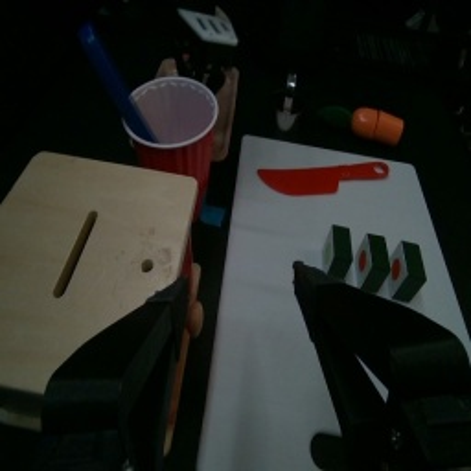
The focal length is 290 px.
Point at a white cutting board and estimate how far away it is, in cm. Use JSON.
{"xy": [269, 394], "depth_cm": 26.8}
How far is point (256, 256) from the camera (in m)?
0.340
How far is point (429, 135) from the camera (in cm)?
49.3
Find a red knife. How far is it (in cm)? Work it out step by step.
Pixel: (313, 181)
Edge pixels: (322, 167), (324, 191)
Apparent span = sqrt((324 - 322)**2 + (191 - 167)**2) = 24 px
Physical span ~ 3.3 cm
Depth = focal length * physical span / apparent span = 290 * 3.3 / 24 = 39.9 cm
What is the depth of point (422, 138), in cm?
48.5
